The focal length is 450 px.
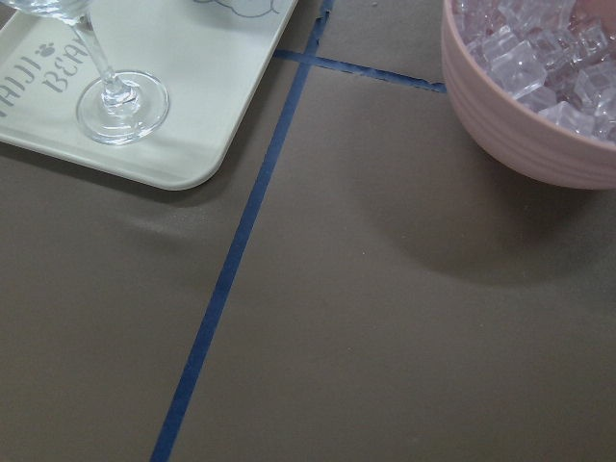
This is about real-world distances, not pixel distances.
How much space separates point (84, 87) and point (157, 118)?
2.78 inches

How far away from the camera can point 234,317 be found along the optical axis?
0.930ft

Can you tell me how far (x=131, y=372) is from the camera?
269mm

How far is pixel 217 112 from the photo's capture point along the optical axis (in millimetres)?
345

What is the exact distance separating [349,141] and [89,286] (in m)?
0.208

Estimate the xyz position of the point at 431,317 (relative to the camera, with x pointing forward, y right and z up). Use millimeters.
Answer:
(284, 78, -53)

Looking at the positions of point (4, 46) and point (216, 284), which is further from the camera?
point (4, 46)

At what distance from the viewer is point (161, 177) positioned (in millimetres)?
321

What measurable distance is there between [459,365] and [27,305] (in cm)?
27.4

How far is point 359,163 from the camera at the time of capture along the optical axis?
0.329 meters

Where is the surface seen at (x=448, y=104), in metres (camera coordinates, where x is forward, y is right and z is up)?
(0.351, 0.109, 0.101)

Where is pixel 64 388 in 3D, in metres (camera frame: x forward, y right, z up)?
(0.266, -0.145, -0.092)

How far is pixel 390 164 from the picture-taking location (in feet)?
1.080

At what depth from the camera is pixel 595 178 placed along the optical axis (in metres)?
0.252

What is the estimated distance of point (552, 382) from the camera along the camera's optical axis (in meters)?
0.268

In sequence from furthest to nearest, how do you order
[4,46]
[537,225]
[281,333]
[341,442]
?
[4,46] > [537,225] > [281,333] > [341,442]

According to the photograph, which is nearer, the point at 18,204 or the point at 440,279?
the point at 440,279

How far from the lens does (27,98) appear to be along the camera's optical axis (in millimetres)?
350

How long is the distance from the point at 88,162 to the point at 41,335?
0.123 meters

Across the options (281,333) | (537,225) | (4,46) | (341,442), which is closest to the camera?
(341,442)

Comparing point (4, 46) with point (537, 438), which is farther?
point (4, 46)

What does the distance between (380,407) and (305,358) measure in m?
0.052

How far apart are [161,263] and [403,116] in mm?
209
